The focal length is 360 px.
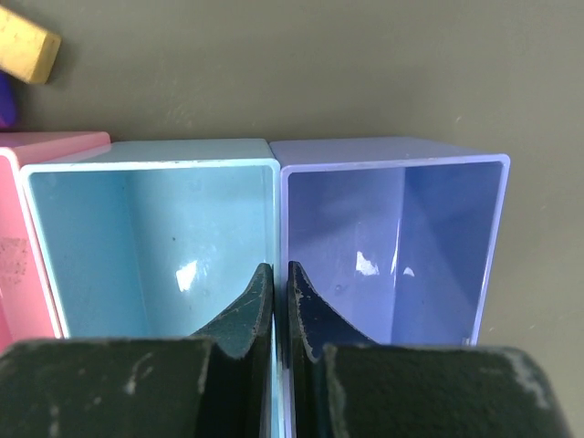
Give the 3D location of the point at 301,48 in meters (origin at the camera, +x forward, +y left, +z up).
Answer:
(0.162, -0.004, 0.079)

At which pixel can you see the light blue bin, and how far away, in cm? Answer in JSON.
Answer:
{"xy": [137, 219], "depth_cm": 17.3}

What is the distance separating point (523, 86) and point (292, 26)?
0.388 ft

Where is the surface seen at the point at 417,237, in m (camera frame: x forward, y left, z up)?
(0.174, -0.061, -0.008)

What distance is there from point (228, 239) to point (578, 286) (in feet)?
0.71

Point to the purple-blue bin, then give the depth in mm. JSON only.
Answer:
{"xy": [411, 228], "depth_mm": 179}

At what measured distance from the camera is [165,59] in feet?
0.52

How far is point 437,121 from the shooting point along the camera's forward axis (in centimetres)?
17.8

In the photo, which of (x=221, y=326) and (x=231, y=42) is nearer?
(x=221, y=326)

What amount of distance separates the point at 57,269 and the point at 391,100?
15.6cm

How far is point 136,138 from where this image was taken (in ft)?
0.55

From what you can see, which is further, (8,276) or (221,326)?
(8,276)

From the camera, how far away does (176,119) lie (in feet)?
0.55

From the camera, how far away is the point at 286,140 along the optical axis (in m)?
0.17

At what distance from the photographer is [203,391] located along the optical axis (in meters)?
0.03

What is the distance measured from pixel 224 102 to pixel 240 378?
0.14m

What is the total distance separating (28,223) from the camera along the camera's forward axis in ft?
0.35

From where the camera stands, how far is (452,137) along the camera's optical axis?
0.18 meters
